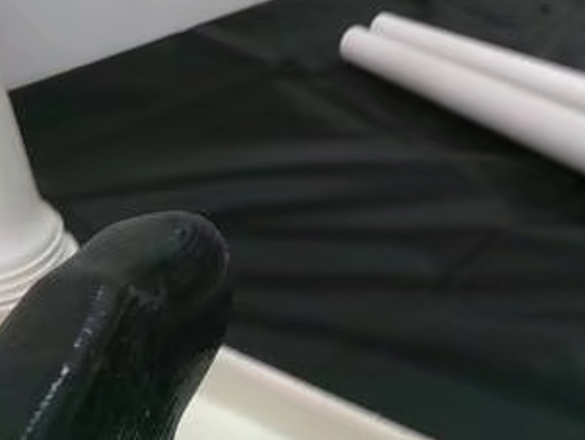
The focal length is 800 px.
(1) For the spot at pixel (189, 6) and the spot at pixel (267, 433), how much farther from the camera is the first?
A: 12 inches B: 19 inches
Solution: A: 12 inches
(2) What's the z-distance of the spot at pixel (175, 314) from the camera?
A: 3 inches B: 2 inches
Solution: A: 3 inches
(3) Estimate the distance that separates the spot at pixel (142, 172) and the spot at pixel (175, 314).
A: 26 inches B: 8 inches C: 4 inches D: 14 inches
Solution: D: 14 inches
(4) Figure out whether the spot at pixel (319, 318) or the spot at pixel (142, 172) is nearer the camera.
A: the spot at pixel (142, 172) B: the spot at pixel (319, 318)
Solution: B: the spot at pixel (319, 318)
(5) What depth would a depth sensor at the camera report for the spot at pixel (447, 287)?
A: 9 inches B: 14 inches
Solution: B: 14 inches
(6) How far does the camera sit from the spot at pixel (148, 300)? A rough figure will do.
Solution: 3 inches.
